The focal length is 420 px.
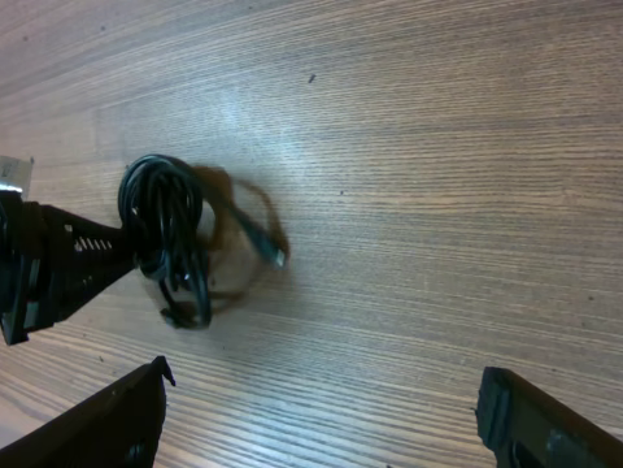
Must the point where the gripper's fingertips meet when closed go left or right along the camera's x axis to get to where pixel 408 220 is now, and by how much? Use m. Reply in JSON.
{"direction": "right", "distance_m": 0.060}

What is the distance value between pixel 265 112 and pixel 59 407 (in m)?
0.413

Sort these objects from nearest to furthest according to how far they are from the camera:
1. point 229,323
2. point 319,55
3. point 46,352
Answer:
point 319,55
point 229,323
point 46,352

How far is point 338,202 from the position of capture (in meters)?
0.300

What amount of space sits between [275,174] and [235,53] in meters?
0.103

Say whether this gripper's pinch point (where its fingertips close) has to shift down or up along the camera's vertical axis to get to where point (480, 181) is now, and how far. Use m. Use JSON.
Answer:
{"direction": "up", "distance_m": 0.067}

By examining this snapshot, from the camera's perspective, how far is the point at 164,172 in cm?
35.6

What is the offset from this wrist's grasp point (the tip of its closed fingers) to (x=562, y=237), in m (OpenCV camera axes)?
(0.140, -0.033, 0.139)

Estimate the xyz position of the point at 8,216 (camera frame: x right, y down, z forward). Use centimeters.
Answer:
(-19.9, -1.2, 28.2)

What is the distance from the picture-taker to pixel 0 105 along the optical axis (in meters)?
0.498

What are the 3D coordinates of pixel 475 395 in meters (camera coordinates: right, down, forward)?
(0.104, 0.103, 0.262)

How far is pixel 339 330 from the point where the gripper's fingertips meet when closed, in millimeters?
215

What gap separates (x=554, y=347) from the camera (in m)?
0.239

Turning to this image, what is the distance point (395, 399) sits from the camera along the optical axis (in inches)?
11.36

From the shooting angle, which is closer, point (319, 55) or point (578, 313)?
point (578, 313)

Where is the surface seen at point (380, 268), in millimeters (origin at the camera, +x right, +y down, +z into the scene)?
(48, 23, 287)

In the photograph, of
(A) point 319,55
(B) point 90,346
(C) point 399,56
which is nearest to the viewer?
(C) point 399,56

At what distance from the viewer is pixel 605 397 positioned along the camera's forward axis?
0.748ft

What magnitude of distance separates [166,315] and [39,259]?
0.421 feet

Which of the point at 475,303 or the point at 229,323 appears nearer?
the point at 475,303

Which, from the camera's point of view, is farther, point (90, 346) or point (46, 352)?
point (46, 352)

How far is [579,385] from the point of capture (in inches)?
9.21

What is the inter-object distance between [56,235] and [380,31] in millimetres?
265

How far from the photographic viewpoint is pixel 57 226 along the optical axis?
1.013 ft

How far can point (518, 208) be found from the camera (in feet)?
0.799

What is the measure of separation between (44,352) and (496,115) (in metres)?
0.522

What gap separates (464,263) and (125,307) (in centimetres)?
32.2
